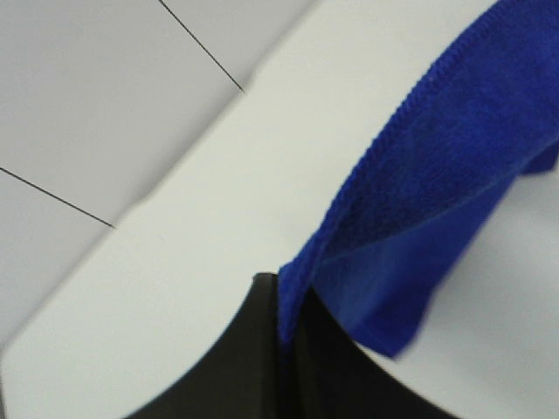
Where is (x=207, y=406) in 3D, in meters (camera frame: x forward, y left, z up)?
(0.061, 0.010, -0.030)

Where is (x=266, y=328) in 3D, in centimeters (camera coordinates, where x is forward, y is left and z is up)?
(8.7, 0.2, -2.8)

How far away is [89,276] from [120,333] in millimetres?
153

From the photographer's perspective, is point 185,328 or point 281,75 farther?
point 281,75

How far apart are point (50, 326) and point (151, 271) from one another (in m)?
0.22

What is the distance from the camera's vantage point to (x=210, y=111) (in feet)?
2.38

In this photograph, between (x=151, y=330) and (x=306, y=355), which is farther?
(x=151, y=330)

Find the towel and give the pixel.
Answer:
(437, 191)

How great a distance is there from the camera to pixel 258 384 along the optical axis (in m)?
0.07

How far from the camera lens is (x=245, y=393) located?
0.213ft

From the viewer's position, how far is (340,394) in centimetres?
6.4

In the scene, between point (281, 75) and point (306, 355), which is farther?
point (281, 75)

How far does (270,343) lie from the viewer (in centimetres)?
8.3

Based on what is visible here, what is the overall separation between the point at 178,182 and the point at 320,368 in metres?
0.65

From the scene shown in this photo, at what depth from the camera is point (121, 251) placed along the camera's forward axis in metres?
0.69

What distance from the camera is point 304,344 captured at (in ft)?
0.27

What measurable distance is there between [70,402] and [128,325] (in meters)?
0.12

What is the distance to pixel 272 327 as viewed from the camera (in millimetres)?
89
